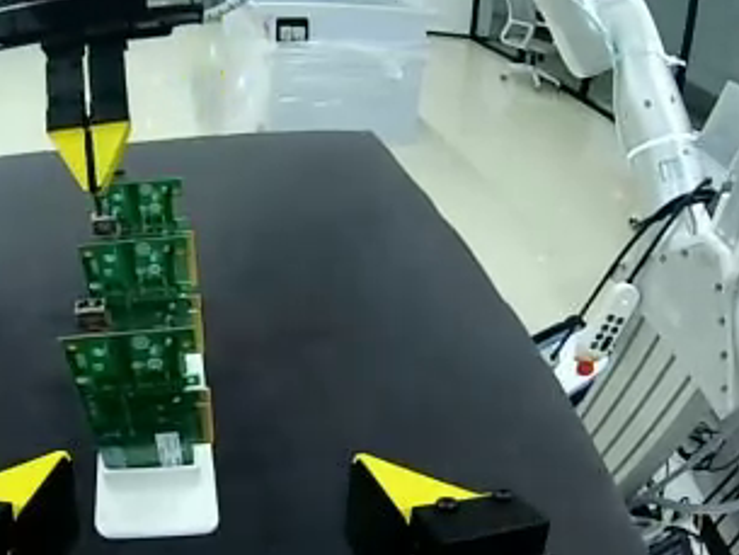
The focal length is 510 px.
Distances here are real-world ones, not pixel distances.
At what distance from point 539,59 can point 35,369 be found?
5.408 metres

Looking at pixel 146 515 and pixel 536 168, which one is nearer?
pixel 146 515

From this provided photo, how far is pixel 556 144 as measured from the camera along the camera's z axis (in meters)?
3.330

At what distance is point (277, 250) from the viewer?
540mm

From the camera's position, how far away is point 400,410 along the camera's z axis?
1.289 feet

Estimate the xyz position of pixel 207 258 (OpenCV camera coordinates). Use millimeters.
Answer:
(-168, -20, 510)

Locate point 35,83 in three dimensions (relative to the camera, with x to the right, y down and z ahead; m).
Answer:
(-2.495, -1.550, 3.119)

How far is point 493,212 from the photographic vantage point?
7.786 feet

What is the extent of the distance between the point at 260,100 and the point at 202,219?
1.930 m

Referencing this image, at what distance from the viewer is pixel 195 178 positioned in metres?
0.646

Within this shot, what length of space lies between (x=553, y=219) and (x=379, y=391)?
88.57 inches

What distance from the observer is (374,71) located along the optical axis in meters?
2.395

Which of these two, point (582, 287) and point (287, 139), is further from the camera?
point (582, 287)

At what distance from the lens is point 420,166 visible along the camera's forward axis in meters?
2.661

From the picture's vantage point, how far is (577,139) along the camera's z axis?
352.5 cm

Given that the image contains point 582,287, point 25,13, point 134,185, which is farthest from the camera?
point 582,287

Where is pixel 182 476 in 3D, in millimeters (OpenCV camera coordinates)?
(-118, 134, 305)

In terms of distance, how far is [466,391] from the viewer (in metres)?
0.420

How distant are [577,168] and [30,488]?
3363 millimetres

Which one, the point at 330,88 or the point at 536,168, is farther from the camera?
the point at 536,168

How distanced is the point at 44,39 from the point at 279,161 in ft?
1.671

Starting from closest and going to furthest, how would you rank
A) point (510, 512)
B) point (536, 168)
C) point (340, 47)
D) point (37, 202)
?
point (510, 512), point (37, 202), point (340, 47), point (536, 168)

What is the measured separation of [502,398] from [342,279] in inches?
7.84
